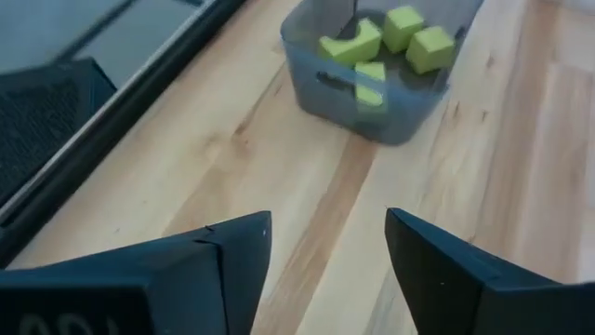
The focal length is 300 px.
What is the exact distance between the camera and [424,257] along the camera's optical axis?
0.258 ft

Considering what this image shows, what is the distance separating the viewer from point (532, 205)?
0.822ft

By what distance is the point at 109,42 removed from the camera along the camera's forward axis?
1519 mm

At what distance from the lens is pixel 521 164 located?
0.880 ft

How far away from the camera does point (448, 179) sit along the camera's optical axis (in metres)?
0.263

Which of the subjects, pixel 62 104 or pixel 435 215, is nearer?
pixel 435 215

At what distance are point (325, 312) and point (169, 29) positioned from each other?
1.732 meters

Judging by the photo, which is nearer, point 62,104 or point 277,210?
point 277,210

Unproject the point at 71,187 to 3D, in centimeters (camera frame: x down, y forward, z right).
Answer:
(1.5, 26.0, -20.1)

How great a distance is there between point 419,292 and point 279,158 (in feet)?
0.672

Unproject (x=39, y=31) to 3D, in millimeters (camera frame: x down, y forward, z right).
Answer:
(-724, 1554, -1362)

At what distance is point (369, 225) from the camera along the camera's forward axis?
24.5 centimetres

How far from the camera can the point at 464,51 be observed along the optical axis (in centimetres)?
33.3

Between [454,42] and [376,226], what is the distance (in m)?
0.197

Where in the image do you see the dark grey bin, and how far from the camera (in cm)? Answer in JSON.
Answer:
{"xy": [325, 79], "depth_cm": 23.8}

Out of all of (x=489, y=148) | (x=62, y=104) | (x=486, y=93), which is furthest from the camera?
(x=62, y=104)

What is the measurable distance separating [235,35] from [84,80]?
1.774 ft

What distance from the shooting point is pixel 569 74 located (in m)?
0.314
